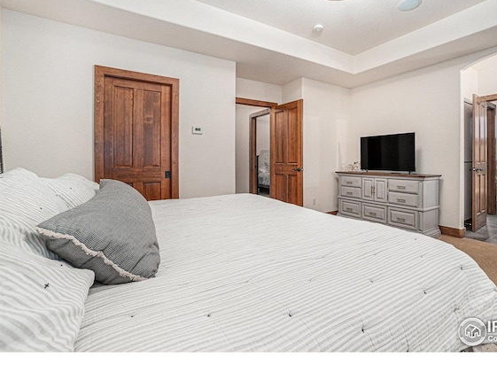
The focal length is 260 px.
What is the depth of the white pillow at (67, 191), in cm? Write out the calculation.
Edge pixels: (47, 185), (98, 185)
True span ≈ 25.7 cm
Apparent span = 98 - 47 = 51 px
Depth = focal length * true span / apparent span = 260 * 25.7 / 51 = 131.0 cm
